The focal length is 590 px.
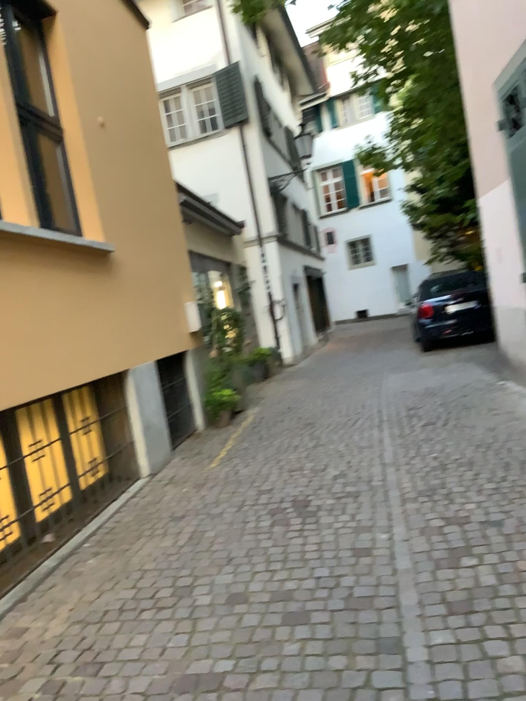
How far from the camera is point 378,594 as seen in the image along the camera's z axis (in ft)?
8.72

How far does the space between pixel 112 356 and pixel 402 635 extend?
3372mm

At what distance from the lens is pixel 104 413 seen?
473 centimetres

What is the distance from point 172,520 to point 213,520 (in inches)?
12.3

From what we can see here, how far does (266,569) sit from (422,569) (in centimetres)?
79

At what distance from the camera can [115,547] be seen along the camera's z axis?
3.68 meters

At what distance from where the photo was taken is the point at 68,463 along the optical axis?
4.18 m

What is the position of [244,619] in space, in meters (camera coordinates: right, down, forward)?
(-0.08, 1.23, 2.62)

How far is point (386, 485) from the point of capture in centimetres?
413

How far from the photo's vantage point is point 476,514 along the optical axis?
334cm

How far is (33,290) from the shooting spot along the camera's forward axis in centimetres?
391

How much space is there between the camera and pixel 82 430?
437 centimetres

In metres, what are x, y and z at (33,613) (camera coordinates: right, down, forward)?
(-1.16, 1.37, 2.96)

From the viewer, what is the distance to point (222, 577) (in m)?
3.05

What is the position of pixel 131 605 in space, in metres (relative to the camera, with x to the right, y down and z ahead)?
(-0.64, 1.30, 2.90)

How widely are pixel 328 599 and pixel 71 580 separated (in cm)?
151

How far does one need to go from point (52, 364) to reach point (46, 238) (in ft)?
2.98
